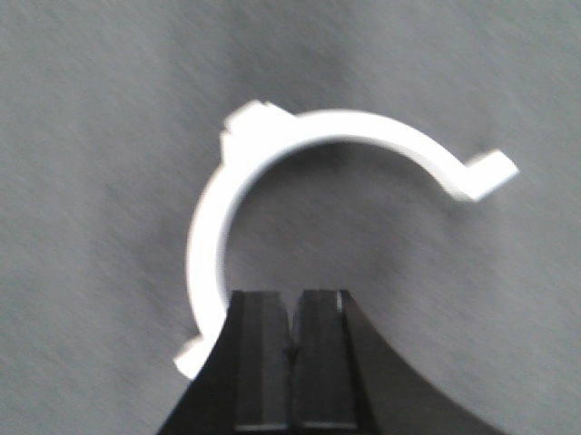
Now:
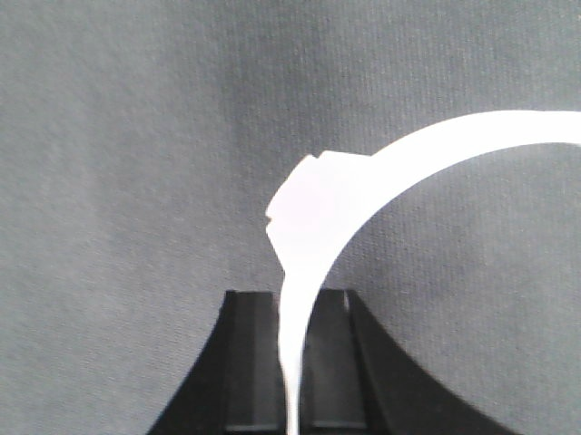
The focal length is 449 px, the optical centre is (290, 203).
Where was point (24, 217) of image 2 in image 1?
out of view
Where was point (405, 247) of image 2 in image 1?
[352, 219]
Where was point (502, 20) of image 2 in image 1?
out of view
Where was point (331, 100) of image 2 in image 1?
[285, 58]
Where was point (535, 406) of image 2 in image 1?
[478, 396]
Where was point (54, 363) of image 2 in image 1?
out of view
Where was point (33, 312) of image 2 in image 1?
out of view
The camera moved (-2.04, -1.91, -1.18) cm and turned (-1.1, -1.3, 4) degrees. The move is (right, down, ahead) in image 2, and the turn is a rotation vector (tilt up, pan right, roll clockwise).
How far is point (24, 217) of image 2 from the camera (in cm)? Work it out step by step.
Same point in image 1: out of view, so can't triangulate
Depth ≈ 21.8 cm
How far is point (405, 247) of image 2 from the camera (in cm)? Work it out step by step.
Same point in image 1: (352, 219)
Lens distortion: small
Corrected for the turn = (352, 219) rotated by (1.1, 1.3, -4) degrees = (363, 206)
Disparity in x = 363 − 405 = -42 px
Pixels from centre = 363 − 290 = 73 px
Depth = (focal length × move right − pixels from centre × move ahead) / disparity = (449 × (-2.04) − 73 × (-1.18)) / (-42) = (-915.96 − (-86.14)) / (-42) = -829.82 / (-42) = 19.8 cm
